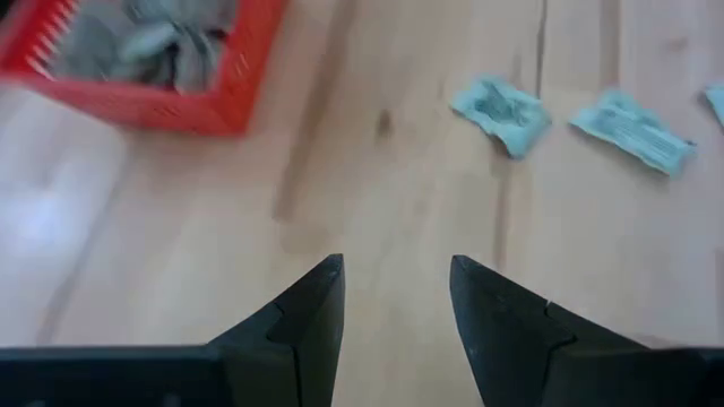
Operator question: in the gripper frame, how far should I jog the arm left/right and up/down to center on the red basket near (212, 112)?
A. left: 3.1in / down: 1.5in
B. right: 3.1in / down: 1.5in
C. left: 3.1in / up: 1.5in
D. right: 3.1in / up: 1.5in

C

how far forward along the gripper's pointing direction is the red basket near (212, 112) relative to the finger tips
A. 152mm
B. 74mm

B

